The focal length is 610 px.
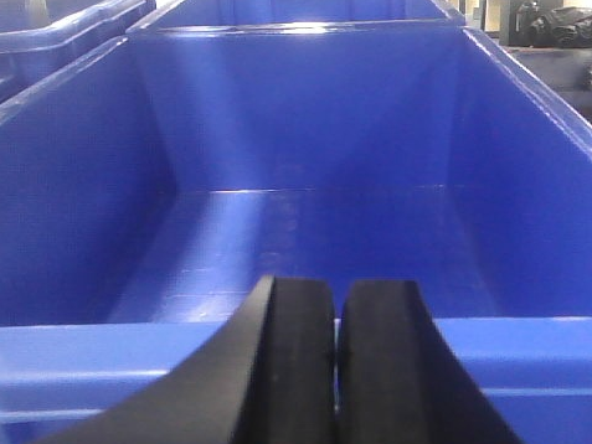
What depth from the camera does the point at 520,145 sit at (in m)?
0.395

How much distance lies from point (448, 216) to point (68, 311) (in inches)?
13.19

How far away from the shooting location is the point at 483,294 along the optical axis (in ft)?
1.523

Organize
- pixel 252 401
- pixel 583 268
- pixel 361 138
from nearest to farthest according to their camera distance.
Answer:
1. pixel 252 401
2. pixel 583 268
3. pixel 361 138

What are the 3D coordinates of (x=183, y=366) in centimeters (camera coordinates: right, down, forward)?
(-1.5, 2.0, 8.6)

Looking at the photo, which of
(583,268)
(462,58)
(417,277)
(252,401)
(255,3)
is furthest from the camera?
(255,3)

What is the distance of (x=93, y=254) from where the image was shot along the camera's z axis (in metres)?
0.486

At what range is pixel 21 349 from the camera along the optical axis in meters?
0.188

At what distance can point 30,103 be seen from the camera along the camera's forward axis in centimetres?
41.1

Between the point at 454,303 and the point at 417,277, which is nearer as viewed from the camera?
the point at 454,303

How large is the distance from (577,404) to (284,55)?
471 mm

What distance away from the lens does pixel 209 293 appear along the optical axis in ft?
1.618

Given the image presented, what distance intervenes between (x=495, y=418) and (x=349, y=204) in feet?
1.764

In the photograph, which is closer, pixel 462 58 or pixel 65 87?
pixel 65 87

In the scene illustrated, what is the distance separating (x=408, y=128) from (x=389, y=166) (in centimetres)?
4.6

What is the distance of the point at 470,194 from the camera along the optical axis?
531 mm

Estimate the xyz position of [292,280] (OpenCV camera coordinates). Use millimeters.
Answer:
(-1, 12, 123)

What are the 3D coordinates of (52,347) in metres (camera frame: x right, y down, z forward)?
(-0.071, 0.037, 0.187)

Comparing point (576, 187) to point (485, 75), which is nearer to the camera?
point (576, 187)

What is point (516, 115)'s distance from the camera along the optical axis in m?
0.404

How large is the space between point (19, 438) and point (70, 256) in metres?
0.268

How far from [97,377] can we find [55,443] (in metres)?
0.121

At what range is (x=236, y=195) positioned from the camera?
64.8 cm
